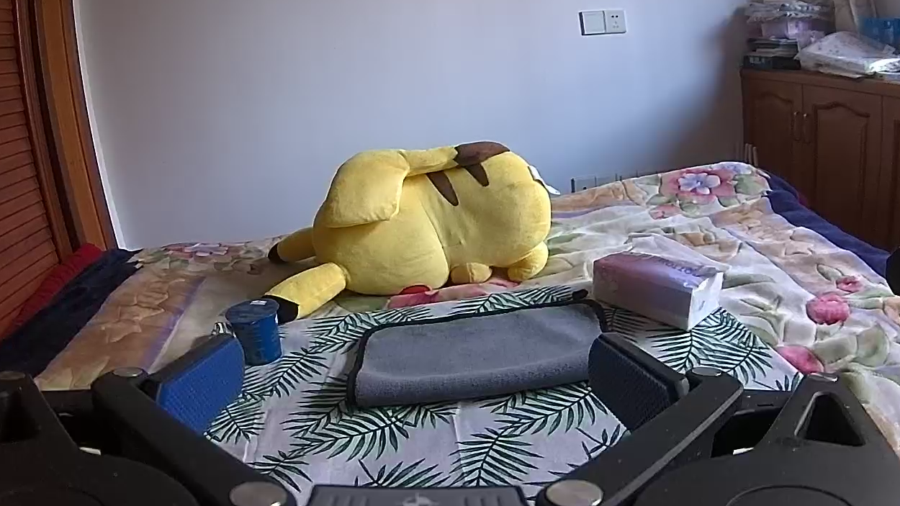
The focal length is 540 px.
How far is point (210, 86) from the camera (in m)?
1.806
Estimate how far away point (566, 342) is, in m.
0.588
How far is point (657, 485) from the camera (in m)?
0.060
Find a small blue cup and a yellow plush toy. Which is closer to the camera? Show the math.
Small blue cup: at (255, 328), depth ≈ 62.1 cm
Yellow plush toy: at (430, 220), depth ≈ 85.2 cm
Depths: 62.1 < 85.2
Answer: small blue cup
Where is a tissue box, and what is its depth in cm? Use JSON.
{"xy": [660, 288], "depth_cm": 60.6}
